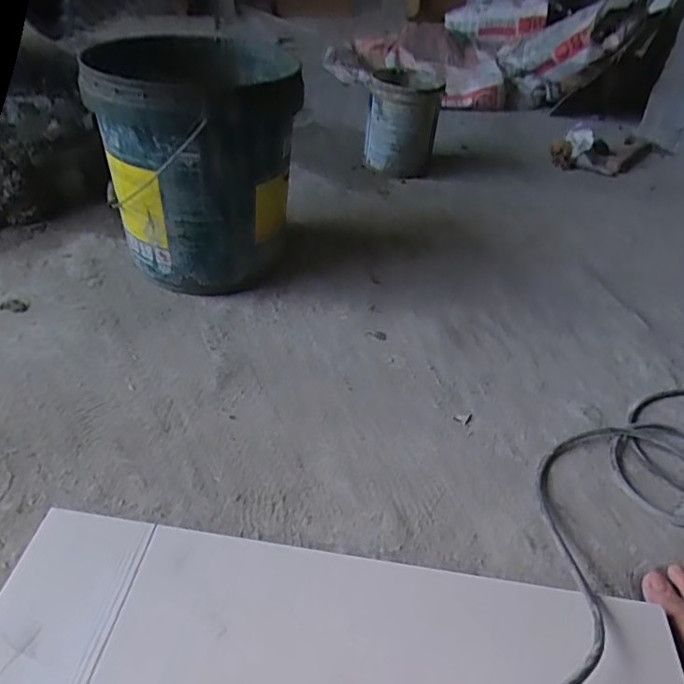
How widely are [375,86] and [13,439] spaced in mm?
980

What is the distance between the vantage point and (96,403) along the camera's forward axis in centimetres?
71.6

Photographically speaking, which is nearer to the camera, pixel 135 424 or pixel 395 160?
pixel 135 424

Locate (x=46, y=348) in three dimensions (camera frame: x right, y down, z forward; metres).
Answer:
(-0.404, 0.008, 0.779)

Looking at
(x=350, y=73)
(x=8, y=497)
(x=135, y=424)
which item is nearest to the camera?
(x=8, y=497)

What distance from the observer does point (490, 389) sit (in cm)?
80.4

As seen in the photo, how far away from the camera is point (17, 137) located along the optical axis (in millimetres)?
1065

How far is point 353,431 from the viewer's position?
28.60 inches

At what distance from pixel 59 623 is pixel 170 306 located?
19.21 inches

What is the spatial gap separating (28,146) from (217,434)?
73.7 cm

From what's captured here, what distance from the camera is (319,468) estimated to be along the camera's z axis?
67.8 cm

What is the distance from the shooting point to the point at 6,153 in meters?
1.029

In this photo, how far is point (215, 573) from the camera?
519 mm

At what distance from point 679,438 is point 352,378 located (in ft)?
1.441

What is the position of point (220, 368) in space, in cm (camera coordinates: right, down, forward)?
(-16.6, 3.6, 77.8)

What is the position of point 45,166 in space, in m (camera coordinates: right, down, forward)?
(-0.547, -0.323, 1.052)

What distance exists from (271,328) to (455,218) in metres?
0.563

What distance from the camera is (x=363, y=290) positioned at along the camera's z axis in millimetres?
957

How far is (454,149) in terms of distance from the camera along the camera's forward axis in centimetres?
150.8

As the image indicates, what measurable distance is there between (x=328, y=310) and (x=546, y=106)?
4.212 ft

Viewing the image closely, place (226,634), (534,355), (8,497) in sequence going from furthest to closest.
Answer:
1. (534,355)
2. (8,497)
3. (226,634)

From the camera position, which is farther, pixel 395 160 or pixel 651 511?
pixel 395 160

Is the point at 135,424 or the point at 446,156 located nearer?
the point at 135,424
